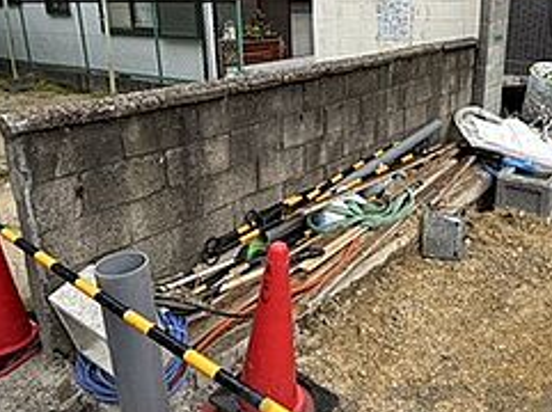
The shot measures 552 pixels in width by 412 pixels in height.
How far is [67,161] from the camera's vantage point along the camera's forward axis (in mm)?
2565

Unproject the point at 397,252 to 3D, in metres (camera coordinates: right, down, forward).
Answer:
(0.85, 0.31, 3.79)

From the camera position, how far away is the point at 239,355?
9.07 ft

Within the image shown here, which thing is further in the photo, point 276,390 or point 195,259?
point 195,259

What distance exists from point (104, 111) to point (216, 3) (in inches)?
258

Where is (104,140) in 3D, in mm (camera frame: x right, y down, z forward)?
(-779, -315, 2680)

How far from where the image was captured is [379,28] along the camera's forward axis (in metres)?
6.88

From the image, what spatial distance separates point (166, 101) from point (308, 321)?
1.40 m

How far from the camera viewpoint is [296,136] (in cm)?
392

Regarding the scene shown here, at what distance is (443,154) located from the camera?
5176 mm

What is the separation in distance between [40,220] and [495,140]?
385 centimetres

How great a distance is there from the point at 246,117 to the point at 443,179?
2.14 meters

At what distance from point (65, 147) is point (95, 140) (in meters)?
0.14

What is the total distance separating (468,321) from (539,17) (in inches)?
350

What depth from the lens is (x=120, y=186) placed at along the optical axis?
9.28 ft

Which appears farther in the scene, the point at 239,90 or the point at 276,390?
the point at 239,90

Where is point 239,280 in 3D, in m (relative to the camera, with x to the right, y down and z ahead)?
(-0.18, 0.40, 3.19)

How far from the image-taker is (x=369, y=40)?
7.08 meters

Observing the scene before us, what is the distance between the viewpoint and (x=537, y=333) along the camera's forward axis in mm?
2957

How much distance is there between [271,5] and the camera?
9.98 metres
